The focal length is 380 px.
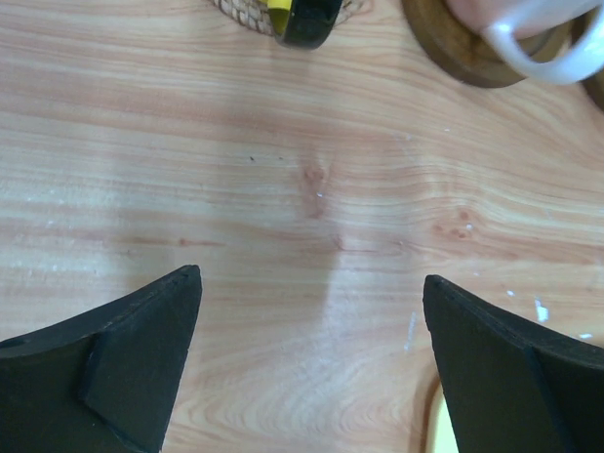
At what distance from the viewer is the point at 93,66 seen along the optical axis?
0.544 ft

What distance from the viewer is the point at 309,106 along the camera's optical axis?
0.626 feet

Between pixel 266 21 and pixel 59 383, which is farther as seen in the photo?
pixel 266 21

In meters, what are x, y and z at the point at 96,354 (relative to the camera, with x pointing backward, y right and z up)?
(-0.080, -0.043, -0.027)

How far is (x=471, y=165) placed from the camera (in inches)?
8.50

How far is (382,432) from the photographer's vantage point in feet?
0.672

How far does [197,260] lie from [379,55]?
14.0cm

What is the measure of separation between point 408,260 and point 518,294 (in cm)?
8.0

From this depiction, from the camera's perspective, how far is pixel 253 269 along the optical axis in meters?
0.185

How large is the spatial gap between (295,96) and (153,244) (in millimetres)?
98

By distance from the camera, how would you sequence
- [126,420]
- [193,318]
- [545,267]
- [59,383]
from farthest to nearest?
[545,267], [193,318], [126,420], [59,383]

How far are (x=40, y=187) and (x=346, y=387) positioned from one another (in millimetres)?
172

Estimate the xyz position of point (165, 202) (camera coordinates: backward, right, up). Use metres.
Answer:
(-0.175, -0.062, 0.011)

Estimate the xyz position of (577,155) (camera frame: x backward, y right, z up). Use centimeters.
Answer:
(-23.6, 17.5, 4.5)

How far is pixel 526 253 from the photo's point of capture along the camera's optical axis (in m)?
0.227

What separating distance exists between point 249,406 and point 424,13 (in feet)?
0.714

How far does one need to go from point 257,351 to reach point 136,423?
0.299ft

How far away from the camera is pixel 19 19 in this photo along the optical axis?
159 mm

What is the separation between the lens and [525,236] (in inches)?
8.93

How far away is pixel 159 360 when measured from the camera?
0.371 feet

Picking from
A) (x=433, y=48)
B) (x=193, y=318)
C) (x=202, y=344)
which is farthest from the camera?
(x=433, y=48)

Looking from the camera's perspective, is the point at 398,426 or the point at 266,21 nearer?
the point at 266,21
